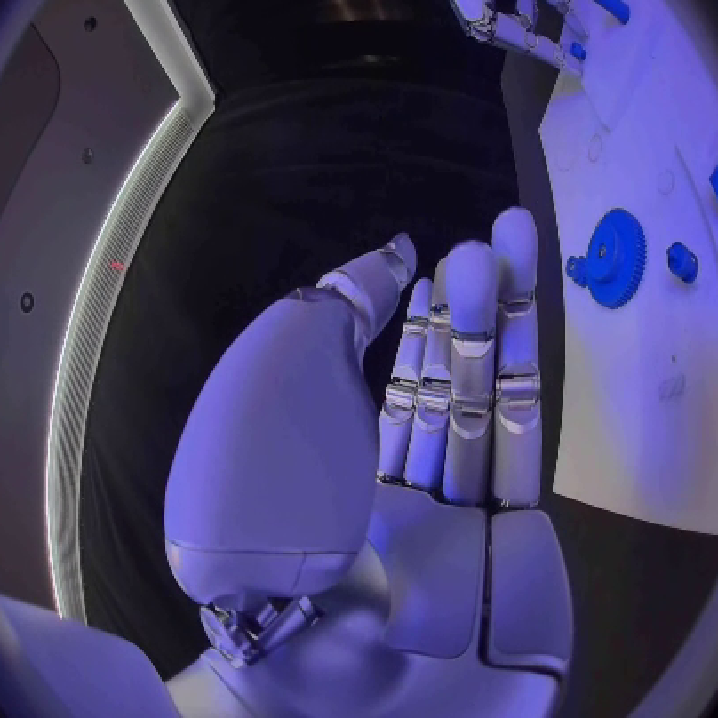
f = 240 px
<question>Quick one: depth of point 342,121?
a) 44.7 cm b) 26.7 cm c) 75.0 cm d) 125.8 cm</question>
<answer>c) 75.0 cm</answer>
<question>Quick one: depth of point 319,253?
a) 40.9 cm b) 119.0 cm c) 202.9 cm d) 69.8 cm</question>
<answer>d) 69.8 cm</answer>
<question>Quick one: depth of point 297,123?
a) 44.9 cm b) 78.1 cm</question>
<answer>b) 78.1 cm</answer>
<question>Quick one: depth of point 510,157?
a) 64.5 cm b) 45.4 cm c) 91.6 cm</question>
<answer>a) 64.5 cm</answer>
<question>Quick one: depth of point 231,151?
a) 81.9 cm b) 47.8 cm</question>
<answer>a) 81.9 cm</answer>
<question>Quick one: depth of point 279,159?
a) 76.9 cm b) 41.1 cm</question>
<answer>a) 76.9 cm</answer>
